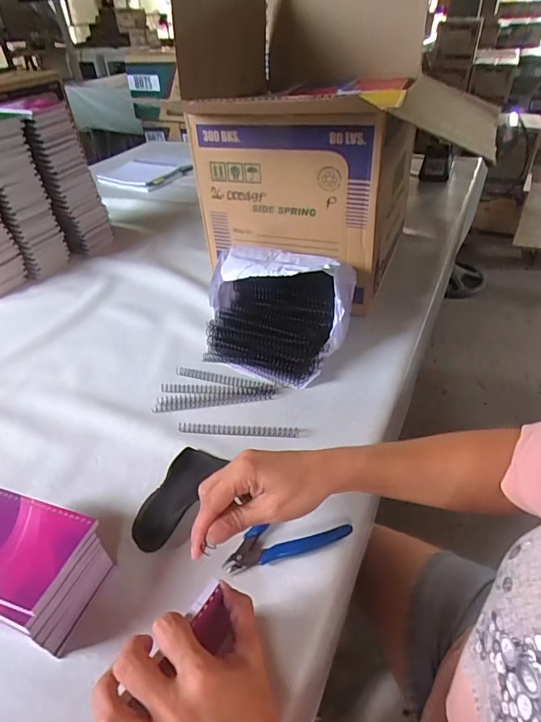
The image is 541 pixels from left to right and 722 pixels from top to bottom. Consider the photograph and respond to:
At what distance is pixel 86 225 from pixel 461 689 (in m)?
0.94

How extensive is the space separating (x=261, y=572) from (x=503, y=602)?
0.676 ft

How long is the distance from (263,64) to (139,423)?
2.536 feet

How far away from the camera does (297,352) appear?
0.56 meters

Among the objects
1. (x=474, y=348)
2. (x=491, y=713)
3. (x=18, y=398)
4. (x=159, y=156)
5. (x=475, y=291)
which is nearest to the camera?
(x=491, y=713)

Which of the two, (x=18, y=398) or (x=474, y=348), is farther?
(x=474, y=348)

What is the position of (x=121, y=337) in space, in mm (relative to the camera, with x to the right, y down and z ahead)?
(-242, -38, 691)

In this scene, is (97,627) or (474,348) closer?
(97,627)

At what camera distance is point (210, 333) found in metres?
0.62

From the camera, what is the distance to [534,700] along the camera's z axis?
22.6 centimetres

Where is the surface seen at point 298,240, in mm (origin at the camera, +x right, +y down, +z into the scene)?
(41, -179, 632)

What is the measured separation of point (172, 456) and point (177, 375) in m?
0.14

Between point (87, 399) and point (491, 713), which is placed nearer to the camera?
point (491, 713)

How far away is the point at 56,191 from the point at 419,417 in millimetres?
1387

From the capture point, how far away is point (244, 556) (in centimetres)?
39.7

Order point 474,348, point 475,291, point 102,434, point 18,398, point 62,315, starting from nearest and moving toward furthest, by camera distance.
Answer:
point 102,434
point 18,398
point 62,315
point 474,348
point 475,291

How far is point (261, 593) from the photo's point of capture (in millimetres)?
378

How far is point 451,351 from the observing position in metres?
1.74

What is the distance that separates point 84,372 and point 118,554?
0.996 feet

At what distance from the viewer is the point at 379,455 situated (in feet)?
1.18

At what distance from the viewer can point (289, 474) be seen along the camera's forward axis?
335mm

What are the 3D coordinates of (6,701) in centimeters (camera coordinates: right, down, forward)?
(-20.5, 26.4, 33.1)

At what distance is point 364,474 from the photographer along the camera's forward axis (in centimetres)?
34.9
